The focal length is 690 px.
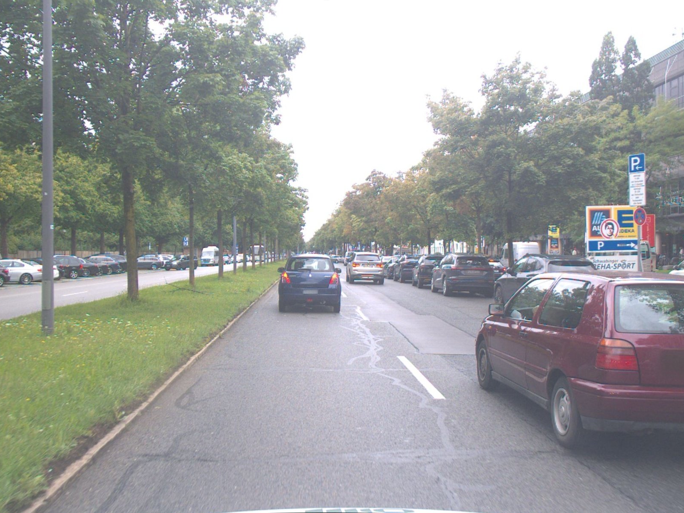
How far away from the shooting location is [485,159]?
999 inches

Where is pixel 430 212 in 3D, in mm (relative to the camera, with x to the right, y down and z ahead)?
(5064, -2405, 39718)

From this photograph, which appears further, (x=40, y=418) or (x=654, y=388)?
(x=40, y=418)

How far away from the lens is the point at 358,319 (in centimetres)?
1655

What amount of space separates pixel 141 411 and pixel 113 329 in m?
5.51

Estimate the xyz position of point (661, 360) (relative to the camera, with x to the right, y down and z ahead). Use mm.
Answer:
(1990, 615, 4360)

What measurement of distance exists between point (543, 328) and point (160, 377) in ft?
13.3

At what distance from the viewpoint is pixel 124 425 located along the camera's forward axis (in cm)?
581

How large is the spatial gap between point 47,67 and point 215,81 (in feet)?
10.4

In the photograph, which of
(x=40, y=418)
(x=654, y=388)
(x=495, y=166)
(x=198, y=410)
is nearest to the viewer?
(x=654, y=388)

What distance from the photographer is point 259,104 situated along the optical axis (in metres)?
14.9

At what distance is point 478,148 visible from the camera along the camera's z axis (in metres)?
30.0

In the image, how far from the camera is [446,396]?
7.61m

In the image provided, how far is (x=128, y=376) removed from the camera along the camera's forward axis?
7269 mm

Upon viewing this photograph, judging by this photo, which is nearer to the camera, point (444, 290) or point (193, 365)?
point (193, 365)

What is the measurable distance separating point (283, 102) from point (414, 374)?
369 inches

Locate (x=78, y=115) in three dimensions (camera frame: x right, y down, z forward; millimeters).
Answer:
(-5826, -2974, 15074)

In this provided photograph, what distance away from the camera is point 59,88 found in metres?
12.9

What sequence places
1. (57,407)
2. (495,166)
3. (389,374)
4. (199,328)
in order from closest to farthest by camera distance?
(57,407)
(389,374)
(199,328)
(495,166)

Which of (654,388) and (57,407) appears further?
(57,407)

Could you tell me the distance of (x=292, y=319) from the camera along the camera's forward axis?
16440 mm

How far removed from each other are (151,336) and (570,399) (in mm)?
6805

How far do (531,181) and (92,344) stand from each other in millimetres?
18318
